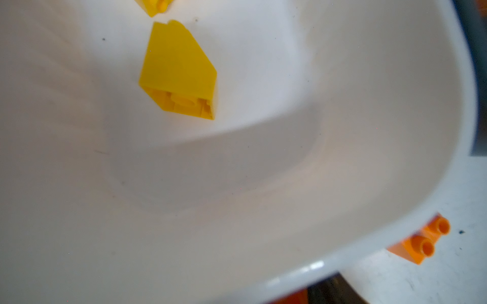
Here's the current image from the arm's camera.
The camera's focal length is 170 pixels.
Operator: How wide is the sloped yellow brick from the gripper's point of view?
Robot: 1.2 inches
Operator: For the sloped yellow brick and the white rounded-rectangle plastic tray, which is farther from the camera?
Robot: The white rounded-rectangle plastic tray
